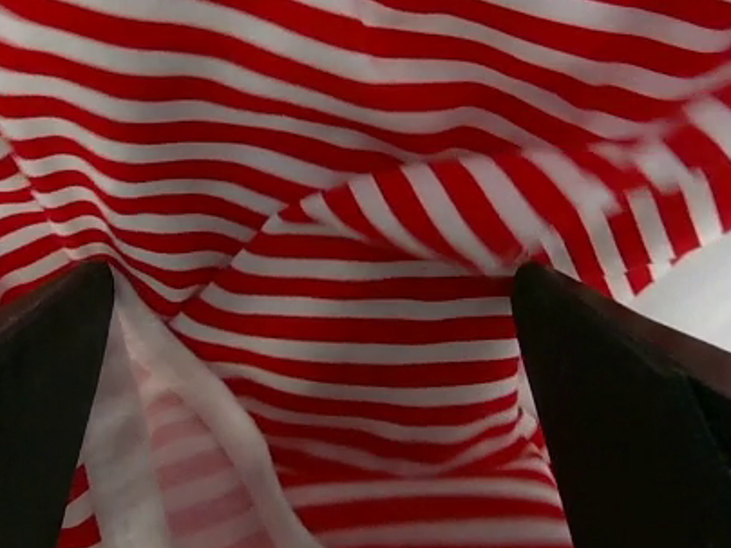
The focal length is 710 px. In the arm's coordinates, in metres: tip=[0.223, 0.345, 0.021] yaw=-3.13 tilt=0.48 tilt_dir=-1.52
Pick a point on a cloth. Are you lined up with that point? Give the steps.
Cloth: at (313, 37)
Going straight down, the gripper lands at: (310, 281)
Offset right in the picture ≈ 0.002 m
Offset up in the picture ≈ 0.052 m
Picture right, in the arm's axes = (cos(yaw), sin(yaw)) = (cos(-3.13), sin(-3.13)) = (-1.000, -0.012)
Picture up, in the arm's axes = (-sin(yaw), cos(yaw)) = (0.012, -1.000)
Move = offset right * picture right + offset up * picture up = 0.002 * (-1.000, -0.012) + 0.052 * (0.012, -1.000) = (-0.001, -0.052) m
Goal = tip + move = (0.223, 0.345) + (-0.001, -0.052) = (0.222, 0.293) m
Distance to move = sqrt((-0.001)^2 + (-0.052)^2) = 0.052 m
Lined up (within 0.02 m)? 0.052 >= 0.02, so no
